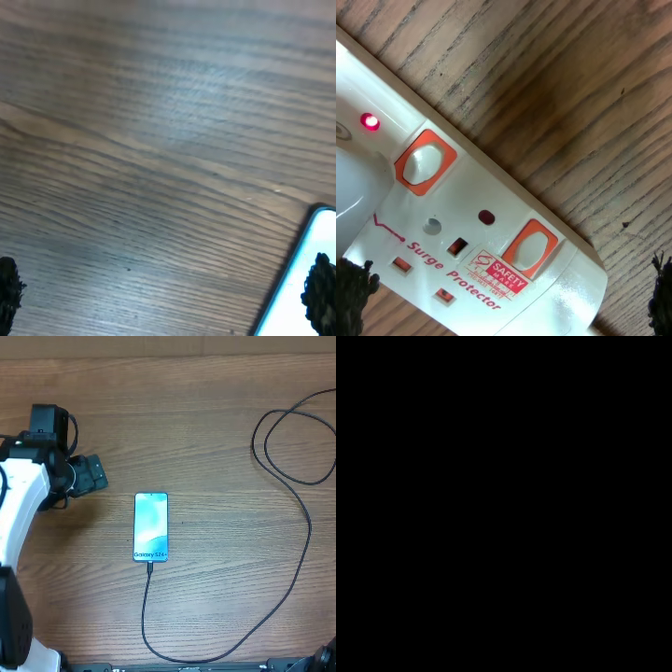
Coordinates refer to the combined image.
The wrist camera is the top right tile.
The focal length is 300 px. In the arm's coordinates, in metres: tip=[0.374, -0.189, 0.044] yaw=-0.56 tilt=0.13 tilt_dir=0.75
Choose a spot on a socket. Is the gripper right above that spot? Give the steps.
Socket: at (470, 198)
Going straight down, the gripper lands at: (510, 235)
Error right in the image ≈ -0.015 m
Error up in the image ≈ 0.015 m
Image right, in the arm's axes = (cos(yaw), sin(yaw)) = (cos(-0.56), sin(-0.56)) = (0.847, -0.531)
Image up, in the arm's axes = (-sin(yaw), cos(yaw)) = (0.531, 0.847)
Move = error right × image right + error up × image up = -0.015 × (0.847, -0.531) + 0.015 × (0.531, 0.847) = (-0.005, 0.021) m
New position = tip + move = (0.374, -0.189) + (-0.005, 0.021) = (0.369, -0.168) m
Distance to move = √((-0.005)² + 0.021²) = 0.022 m
Lined up (within 0.02 m)? 0.022 ≥ 0.02, so no
